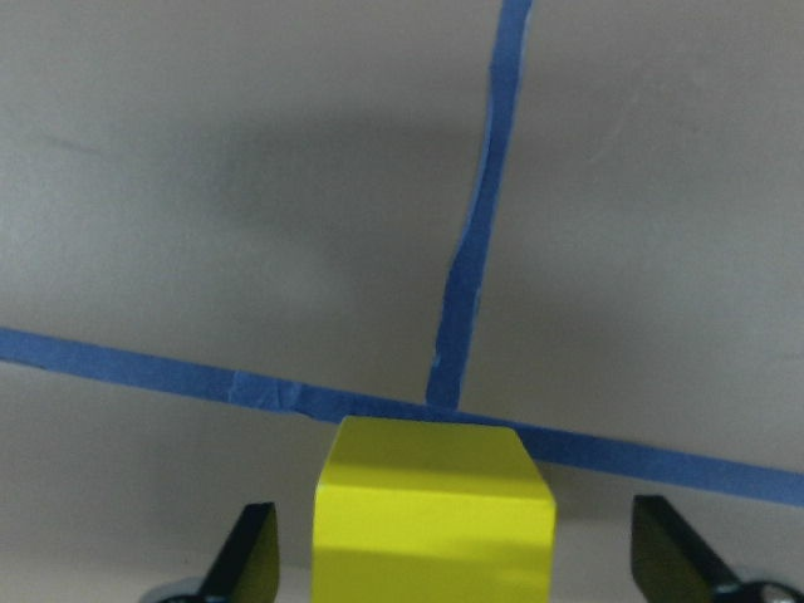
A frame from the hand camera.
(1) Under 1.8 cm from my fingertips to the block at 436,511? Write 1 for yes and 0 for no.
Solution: 0
